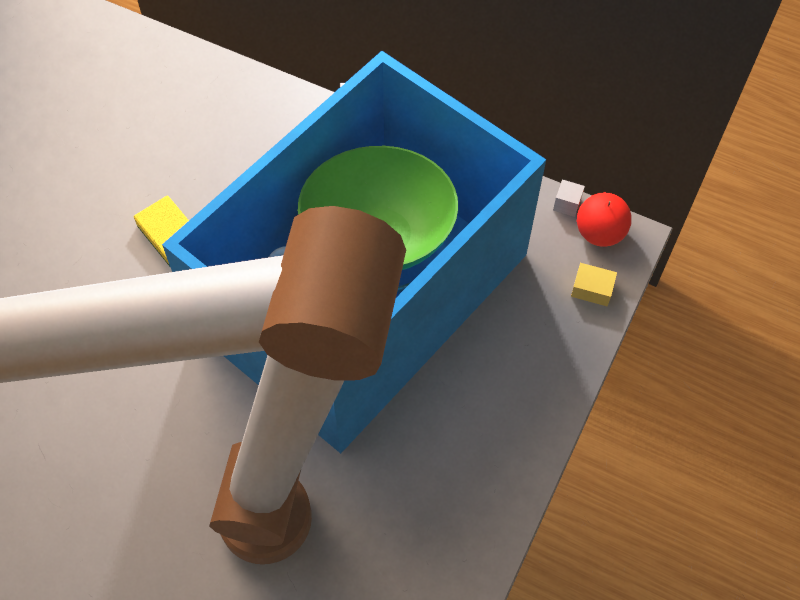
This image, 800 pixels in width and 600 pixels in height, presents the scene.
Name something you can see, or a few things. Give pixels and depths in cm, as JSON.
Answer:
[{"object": "bowl", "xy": [389, 194], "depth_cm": 136.6}]

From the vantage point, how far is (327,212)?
0.720 metres

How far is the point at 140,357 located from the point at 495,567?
631 mm

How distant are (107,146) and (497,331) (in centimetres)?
63.2

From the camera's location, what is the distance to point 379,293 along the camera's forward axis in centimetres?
70.8

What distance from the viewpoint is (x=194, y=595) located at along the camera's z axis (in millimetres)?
1227

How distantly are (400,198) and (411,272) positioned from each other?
118 millimetres

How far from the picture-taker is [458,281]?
4.167 feet

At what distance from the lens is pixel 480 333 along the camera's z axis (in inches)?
54.79

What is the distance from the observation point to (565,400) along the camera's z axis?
134.6 cm

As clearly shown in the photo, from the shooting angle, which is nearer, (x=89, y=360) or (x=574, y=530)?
(x=89, y=360)

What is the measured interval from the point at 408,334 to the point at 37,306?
53.8cm

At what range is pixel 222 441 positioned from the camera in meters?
1.319

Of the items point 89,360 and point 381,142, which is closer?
point 89,360

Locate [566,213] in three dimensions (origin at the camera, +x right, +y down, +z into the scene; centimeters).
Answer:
(23.3, -12.1, 147.9)

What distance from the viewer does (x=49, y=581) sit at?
4.052 feet

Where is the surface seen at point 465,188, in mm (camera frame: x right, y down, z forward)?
(87, -149, 1409)

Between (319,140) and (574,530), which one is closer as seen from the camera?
(319,140)
